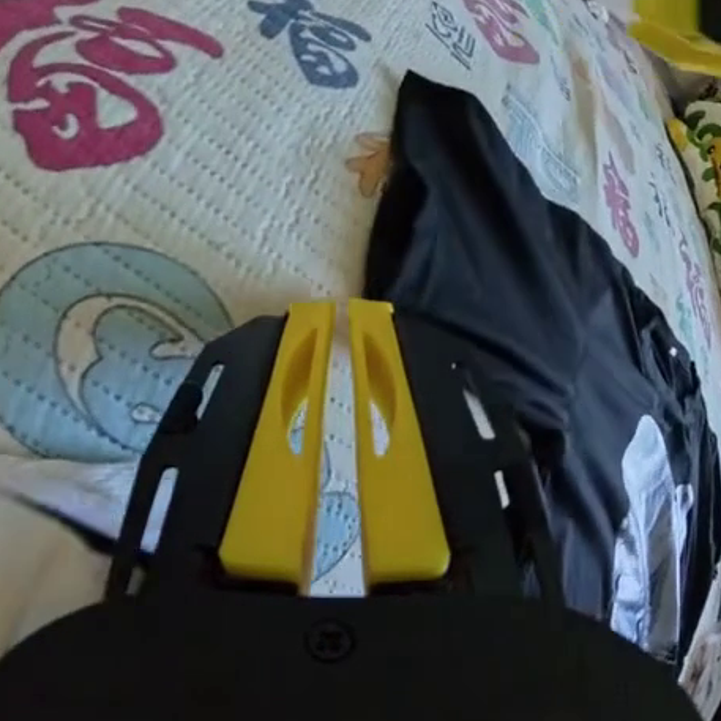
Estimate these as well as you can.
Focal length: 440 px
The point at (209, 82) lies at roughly 19.7 centimetres from the camera.
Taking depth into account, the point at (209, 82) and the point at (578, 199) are 41.4 centimetres apart.
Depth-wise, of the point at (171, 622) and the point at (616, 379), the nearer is the point at (171, 622).
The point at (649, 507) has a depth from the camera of 43.8 centimetres.
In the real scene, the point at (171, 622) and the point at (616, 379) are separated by 44.0 centimetres, point to point.
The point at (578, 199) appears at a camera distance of 44.5 centimetres.
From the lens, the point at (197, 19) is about 19.5 centimetres away.
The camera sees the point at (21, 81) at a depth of 13.6 centimetres.
